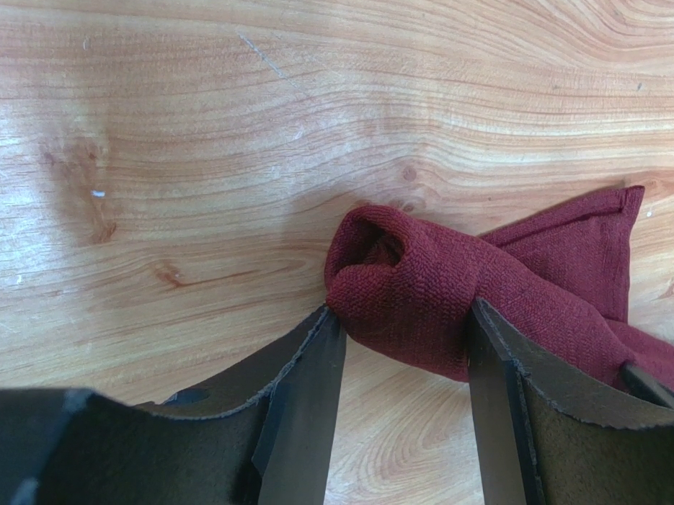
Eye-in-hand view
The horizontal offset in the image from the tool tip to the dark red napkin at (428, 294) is 0.3 inches to the right.
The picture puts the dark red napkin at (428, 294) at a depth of 5.5 inches.
